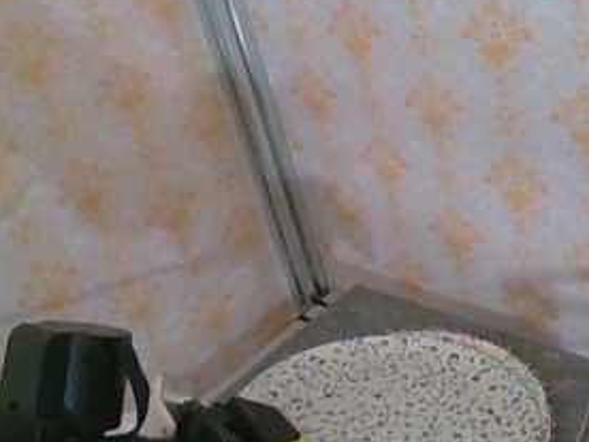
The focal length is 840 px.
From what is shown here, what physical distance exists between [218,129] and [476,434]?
0.40 meters

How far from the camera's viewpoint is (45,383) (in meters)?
0.45

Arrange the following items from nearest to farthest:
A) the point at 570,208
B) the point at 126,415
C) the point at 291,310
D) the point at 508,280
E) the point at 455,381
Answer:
the point at 126,415
the point at 570,208
the point at 455,381
the point at 508,280
the point at 291,310

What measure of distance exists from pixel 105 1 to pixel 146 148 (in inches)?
5.18

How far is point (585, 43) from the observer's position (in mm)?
566

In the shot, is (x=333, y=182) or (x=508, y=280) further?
(x=333, y=182)

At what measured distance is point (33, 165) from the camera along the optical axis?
28.31 inches

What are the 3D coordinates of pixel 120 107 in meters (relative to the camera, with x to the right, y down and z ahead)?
(-0.153, -0.098, 0.765)

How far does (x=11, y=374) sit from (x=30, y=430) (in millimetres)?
40

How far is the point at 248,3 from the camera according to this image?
80.0 cm

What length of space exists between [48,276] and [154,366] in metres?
0.15

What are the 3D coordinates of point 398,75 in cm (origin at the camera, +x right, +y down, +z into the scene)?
(8.8, -12.0, 71.0)

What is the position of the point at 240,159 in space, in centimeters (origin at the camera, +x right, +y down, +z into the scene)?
(-5.4, -6.1, 86.4)

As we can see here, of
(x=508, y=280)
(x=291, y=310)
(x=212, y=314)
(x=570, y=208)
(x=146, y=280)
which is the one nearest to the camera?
(x=570, y=208)

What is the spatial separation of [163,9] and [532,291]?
0.41 m

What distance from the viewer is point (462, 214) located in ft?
2.41

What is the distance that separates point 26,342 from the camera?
0.47m

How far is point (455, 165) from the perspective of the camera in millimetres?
711

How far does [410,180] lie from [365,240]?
0.11m

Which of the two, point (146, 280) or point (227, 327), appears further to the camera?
point (227, 327)

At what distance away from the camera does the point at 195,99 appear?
2.679ft

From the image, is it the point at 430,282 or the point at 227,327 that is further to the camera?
the point at 227,327

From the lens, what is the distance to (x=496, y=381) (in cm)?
66.9
